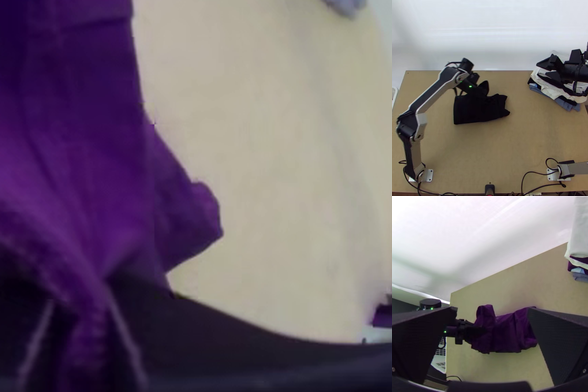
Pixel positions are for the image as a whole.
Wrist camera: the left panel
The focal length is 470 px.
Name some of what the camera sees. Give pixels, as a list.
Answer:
- t-shirt [1, 88]

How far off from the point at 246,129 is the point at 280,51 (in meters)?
0.101

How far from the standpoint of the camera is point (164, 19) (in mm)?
327

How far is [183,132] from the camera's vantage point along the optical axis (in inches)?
13.10

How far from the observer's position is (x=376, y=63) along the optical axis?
59.8cm

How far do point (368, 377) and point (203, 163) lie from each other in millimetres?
302

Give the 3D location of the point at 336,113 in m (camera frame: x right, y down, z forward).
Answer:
(0.157, -0.085, 0.497)

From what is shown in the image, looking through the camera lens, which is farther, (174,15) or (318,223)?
(318,223)

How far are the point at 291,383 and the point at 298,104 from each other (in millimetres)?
421

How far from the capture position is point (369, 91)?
569 millimetres

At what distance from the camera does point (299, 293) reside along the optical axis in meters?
0.431

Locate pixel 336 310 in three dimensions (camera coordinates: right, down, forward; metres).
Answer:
(0.155, 0.122, 0.483)

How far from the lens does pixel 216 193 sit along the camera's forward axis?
1.159 feet

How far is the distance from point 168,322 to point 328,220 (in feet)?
1.396

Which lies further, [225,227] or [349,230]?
[349,230]

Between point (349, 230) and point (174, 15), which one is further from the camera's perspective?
point (349, 230)

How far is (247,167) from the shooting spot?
1.251 feet

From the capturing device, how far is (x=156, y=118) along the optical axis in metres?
0.315
